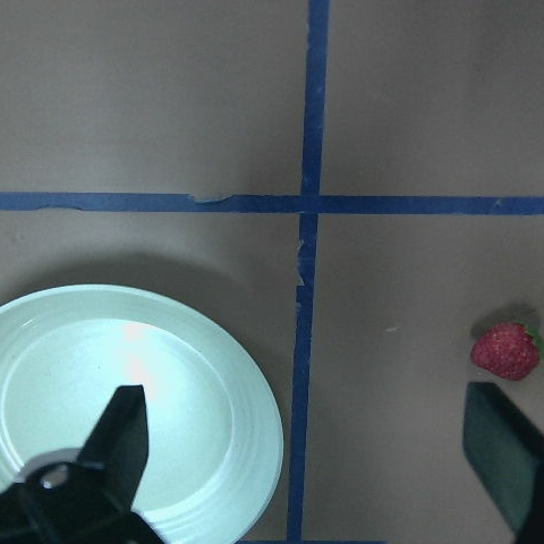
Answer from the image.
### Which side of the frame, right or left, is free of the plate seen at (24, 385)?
right

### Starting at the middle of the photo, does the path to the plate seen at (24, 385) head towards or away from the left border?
towards

